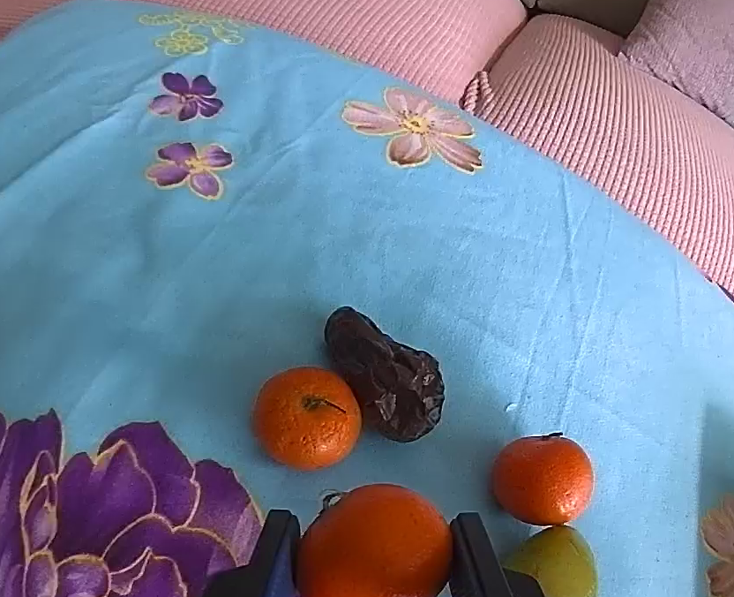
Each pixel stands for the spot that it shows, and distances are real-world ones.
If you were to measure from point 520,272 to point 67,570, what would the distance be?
24.5 centimetres

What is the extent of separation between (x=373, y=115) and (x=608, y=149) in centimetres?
23.1

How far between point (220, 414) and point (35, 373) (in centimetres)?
7.2

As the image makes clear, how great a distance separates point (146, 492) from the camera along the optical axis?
15.9 cm

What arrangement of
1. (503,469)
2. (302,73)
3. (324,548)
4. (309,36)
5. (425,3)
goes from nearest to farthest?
1. (324,548)
2. (503,469)
3. (302,73)
4. (309,36)
5. (425,3)

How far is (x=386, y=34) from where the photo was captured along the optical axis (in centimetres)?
44.5

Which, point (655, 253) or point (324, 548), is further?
point (655, 253)

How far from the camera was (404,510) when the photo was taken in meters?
0.100

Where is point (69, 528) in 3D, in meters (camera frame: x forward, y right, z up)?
(0.142, -0.096, -0.070)

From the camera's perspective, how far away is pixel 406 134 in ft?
1.049

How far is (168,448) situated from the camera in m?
0.171

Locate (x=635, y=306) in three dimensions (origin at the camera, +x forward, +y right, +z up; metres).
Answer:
(0.293, 0.158, 0.000)

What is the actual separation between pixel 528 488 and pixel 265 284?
13.3 centimetres

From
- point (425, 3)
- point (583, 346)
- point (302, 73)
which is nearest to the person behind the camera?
point (583, 346)

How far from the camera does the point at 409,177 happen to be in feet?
0.973

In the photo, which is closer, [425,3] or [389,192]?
[389,192]

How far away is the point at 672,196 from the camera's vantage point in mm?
417

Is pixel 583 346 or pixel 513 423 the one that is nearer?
pixel 513 423

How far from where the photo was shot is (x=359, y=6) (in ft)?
1.505

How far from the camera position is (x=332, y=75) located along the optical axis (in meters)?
0.338

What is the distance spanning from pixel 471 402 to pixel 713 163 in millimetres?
462

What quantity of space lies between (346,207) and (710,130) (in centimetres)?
54.3

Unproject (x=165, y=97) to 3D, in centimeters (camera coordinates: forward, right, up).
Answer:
(28.0, -11.3, 11.8)
